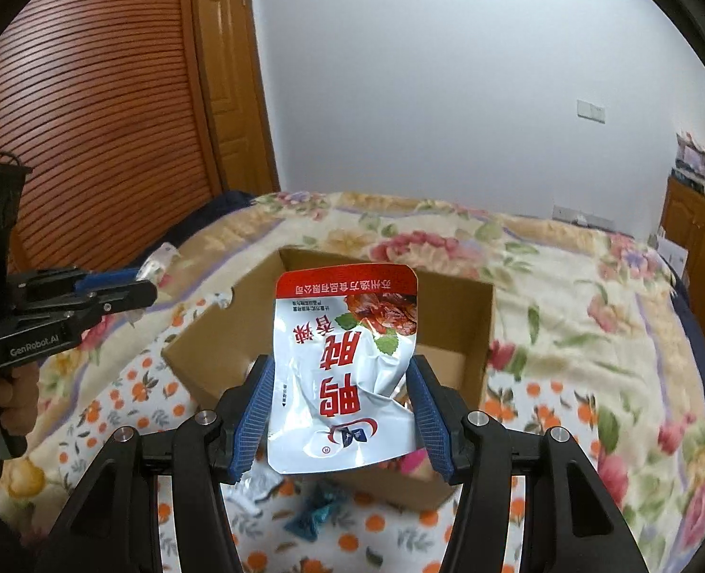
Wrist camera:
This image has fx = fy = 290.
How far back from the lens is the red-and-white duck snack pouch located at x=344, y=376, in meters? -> About 0.111 meters.
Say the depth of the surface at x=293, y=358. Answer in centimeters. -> About 12.2 centimeters.
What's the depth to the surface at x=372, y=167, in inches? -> About 66.0 inches.
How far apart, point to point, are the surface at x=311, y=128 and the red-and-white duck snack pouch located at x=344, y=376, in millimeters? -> About 1883 millimeters.
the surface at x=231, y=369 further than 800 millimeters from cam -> No.
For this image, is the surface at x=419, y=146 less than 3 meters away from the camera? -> Yes.
